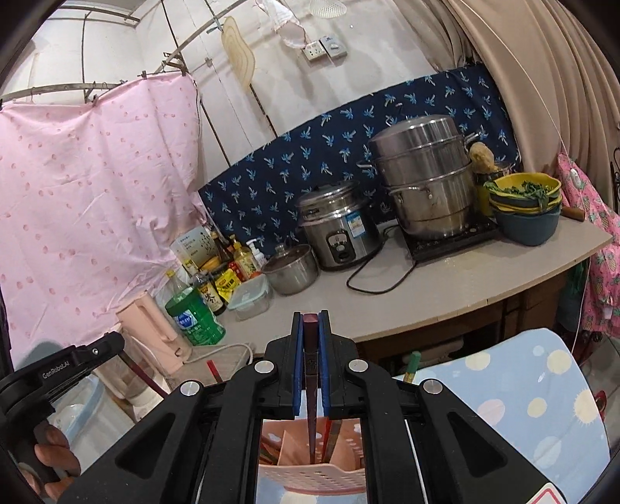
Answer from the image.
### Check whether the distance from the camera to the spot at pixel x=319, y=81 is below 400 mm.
no

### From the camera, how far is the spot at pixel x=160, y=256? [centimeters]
about 85.2 cm

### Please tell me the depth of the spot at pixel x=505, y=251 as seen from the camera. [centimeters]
about 47.5 cm

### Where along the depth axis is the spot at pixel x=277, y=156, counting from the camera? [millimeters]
about 932 mm

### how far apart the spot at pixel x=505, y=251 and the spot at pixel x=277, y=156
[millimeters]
about 892 mm

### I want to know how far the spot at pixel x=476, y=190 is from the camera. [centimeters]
about 54.6 cm

